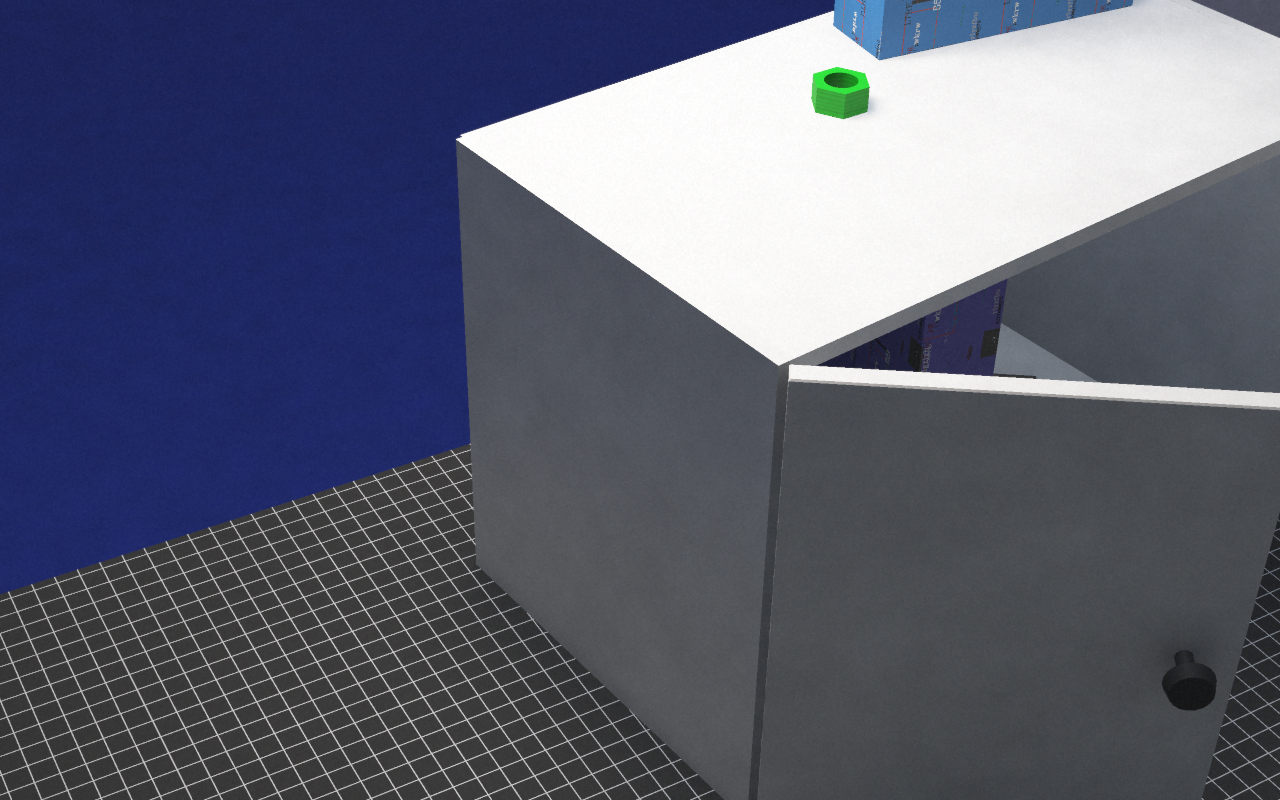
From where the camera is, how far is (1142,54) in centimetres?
122.5

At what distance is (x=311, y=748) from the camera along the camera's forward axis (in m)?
1.171

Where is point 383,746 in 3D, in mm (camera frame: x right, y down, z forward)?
(-158, 214, 1173)

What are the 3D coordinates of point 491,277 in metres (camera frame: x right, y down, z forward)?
(-0.089, -0.074, 1.144)

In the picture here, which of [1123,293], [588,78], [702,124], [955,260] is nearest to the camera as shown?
[955,260]

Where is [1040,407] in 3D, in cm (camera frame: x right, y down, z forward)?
(19.4, 0.4, 92.4)

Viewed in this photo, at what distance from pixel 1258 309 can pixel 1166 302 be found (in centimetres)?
8.1

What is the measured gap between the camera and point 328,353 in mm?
3124

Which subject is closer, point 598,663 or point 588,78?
point 598,663

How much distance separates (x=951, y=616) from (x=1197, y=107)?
0.378m

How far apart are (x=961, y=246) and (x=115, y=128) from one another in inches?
118.22

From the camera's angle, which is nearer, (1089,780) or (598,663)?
(1089,780)

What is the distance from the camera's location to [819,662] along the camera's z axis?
3.392 ft

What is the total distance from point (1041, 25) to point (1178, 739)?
1.590 ft

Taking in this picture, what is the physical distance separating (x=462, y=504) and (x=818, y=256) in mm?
438

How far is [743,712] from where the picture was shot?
1.085 metres

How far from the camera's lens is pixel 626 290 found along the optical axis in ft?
3.362

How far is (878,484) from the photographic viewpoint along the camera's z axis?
3.147 ft

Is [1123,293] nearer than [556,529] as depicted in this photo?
No

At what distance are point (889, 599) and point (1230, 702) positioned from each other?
335 millimetres

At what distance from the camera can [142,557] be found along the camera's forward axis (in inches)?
51.69

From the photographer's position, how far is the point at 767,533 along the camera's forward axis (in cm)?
99.8

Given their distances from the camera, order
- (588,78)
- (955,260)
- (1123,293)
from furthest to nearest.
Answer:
(588,78), (1123,293), (955,260)
